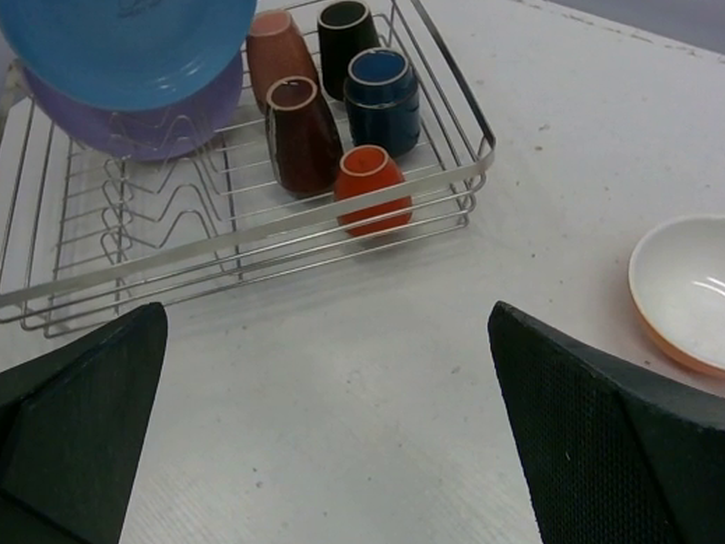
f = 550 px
Considering only the vertical axis of the image, is the blue plate @ (129, 13) down or up from the bowl @ (697, 267)? Answer: Up.
Does a move to the right take the gripper away from the bowl @ (697, 267)? True or false? Answer: False.
Reply with right or left: which side of the blue plate @ (129, 13) is the bowl @ (697, 267) on in the image? Answer: Right.
